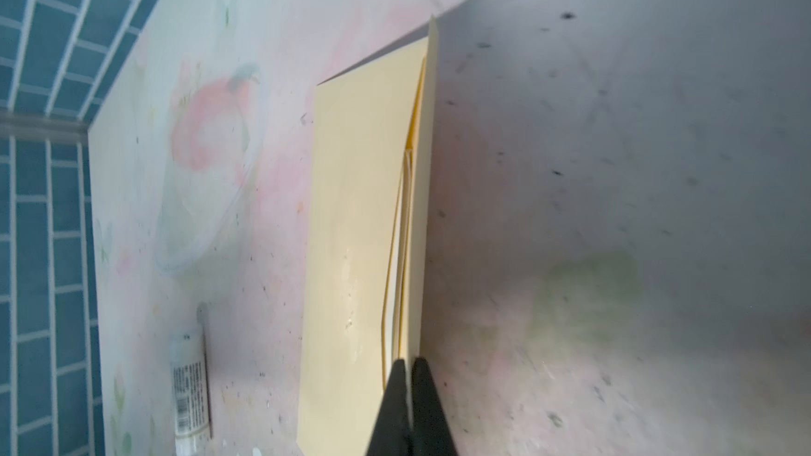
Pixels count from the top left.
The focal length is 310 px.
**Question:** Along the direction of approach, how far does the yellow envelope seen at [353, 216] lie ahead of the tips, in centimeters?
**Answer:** 8.9 centimeters

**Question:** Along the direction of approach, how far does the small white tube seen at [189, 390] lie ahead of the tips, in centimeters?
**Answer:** 11.3 centimeters

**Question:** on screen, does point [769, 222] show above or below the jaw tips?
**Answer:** above

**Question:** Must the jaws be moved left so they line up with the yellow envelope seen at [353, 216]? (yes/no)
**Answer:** yes

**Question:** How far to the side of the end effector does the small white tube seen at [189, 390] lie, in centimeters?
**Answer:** left by 18.8 centimeters

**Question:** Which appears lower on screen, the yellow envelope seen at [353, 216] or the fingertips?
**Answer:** the fingertips

